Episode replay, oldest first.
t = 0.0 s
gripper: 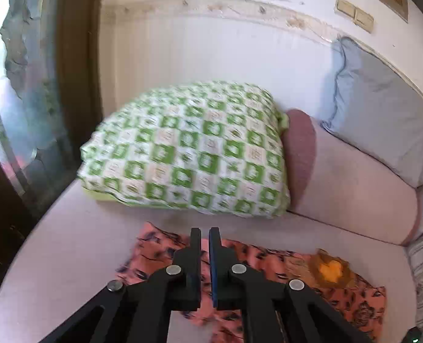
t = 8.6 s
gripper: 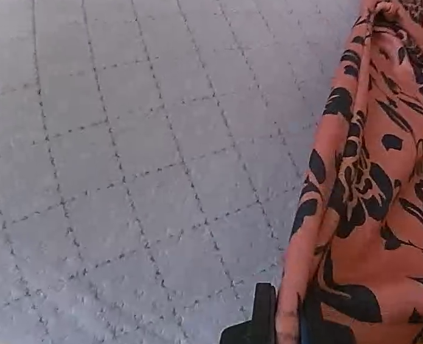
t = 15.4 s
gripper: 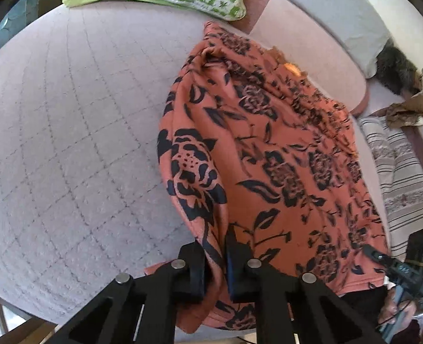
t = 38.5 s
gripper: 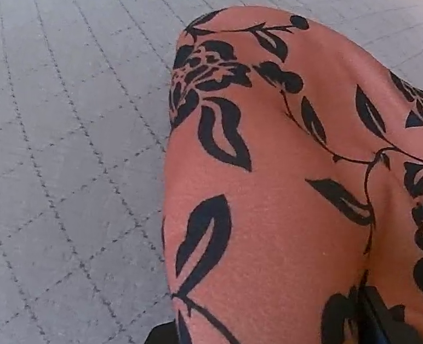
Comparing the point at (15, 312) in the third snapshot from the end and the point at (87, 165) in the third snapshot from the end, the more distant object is the point at (87, 165) in the third snapshot from the end.
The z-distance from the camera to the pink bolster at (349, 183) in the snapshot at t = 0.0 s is 48.0cm.
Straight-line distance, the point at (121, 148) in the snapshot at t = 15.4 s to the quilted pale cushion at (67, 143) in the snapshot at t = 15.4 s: 5.3cm.
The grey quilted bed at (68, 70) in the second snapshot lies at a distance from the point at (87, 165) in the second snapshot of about 6.2cm.
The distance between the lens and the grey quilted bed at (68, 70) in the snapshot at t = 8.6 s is 20.8cm.
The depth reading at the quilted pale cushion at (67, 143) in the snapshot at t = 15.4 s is 11.9cm.
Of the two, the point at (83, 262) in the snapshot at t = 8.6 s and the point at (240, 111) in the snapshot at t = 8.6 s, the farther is the point at (240, 111) in the snapshot at t = 8.6 s.
